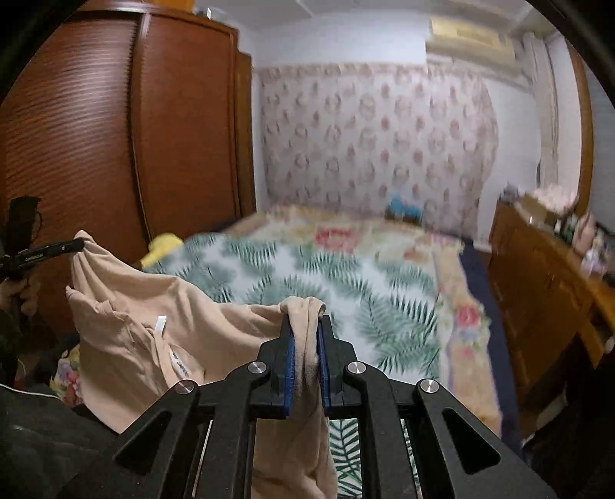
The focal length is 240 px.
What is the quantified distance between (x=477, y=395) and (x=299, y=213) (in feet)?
4.83

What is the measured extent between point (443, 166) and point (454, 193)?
260mm

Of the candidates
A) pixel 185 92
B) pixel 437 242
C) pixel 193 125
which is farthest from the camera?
pixel 437 242

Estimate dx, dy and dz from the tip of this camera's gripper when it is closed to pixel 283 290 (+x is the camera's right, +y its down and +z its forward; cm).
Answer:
(-5.4, 2.5, 36.9)

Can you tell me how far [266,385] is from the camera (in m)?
0.07

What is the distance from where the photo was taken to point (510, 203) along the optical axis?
1.38m

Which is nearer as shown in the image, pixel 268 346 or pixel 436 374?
pixel 268 346

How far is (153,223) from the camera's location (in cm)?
95.0

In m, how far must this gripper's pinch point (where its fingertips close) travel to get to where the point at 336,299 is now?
0.35

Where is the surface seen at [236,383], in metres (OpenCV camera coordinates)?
(-0.023, 0.039, 0.067)

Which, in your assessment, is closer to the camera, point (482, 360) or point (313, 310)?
point (313, 310)

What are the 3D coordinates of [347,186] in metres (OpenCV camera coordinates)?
(0.368, -0.702, 2.159)

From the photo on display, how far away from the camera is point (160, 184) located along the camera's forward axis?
939mm

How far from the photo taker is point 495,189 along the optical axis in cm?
158.4

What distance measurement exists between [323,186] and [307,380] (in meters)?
2.30

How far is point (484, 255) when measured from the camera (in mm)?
1694

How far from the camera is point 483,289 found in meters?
0.90

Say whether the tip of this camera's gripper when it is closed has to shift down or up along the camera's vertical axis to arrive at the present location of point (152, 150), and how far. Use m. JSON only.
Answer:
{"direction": "up", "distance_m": 0.543}

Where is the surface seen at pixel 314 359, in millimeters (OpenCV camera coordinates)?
(2, 39, 90)

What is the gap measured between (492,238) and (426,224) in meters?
0.68

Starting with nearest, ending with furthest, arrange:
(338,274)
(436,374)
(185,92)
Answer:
(436,374) < (338,274) < (185,92)

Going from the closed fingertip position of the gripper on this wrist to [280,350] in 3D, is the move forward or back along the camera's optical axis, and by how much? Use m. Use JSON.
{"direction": "back", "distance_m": 0.043}

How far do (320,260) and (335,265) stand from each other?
0.04 meters

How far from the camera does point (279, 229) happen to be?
1394 mm

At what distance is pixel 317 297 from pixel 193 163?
3.500 feet

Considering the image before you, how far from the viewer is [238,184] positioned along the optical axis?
149.4cm

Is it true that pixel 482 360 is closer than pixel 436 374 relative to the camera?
No
